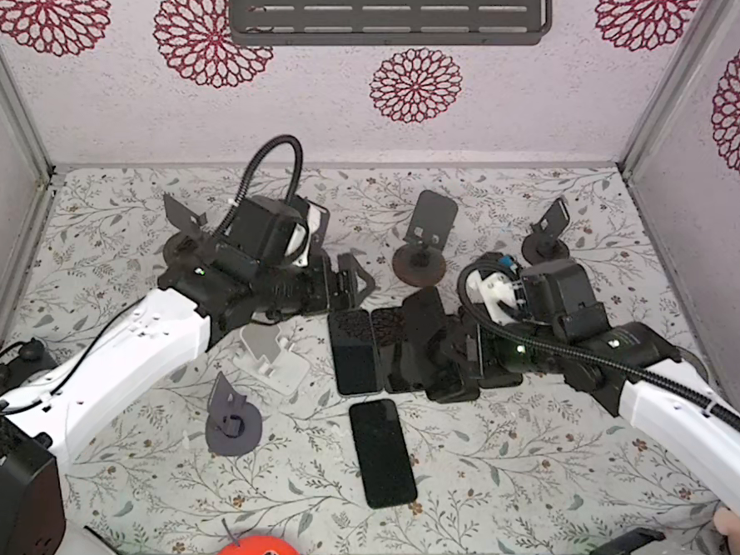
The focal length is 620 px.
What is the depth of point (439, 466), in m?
0.860
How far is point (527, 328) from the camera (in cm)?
69.1
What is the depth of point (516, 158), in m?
1.286
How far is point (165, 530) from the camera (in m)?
0.816
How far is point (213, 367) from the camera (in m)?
0.969
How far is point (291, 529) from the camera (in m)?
0.817
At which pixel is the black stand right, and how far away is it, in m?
(557, 216), 1.035 m
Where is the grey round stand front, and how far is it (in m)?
(234, 424), 0.849 m
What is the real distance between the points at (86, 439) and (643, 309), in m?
0.914
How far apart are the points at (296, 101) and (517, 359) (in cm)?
66.9
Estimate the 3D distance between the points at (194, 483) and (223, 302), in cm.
40.7
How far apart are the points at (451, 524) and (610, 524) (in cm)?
21.1
